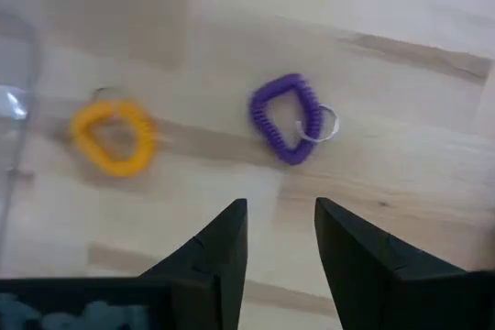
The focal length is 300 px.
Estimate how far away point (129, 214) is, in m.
0.213
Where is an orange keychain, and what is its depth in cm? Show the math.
Pixel: (104, 109)
Opposite edges: (88, 105), (148, 165)
Apparent span = √((148 - 88)² + (165 - 105)²) = 85 px
Actual span ≈ 5.5 cm
Depth = focal length × actual span / apparent span = 300 × 5.5 / 85 = 19.4 cm
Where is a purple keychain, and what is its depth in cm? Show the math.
Pixel: (291, 82)
Opposite edges: (264, 86), (315, 145)
Apparent span = √((315 - 264)² + (145 - 86)²) = 78 px
Actual span ≈ 4.8 cm
Depth = focal length × actual span / apparent span = 300 × 4.8 / 78 = 18.5 cm
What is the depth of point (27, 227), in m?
0.224
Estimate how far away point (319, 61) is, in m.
0.180
